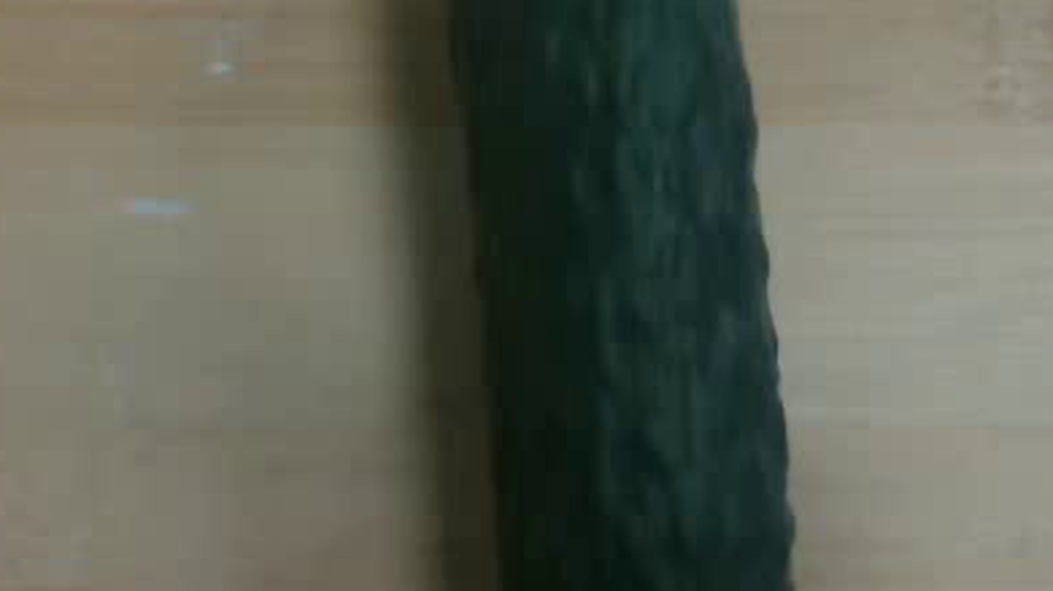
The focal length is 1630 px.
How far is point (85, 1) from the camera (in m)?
0.26
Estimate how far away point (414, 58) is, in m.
0.26
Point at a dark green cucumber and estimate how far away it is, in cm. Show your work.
Position in the image: (606, 101)
Edge pixels: (483, 348), (771, 321)
Span in pixels = √((771 - 483)² + (348 - 321)²) = 289 px
True span ≈ 3.6 cm
Depth = focal length · true span / span in pixels = 1630 · 3.6 / 289 = 20.3 cm
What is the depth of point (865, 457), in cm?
24.3
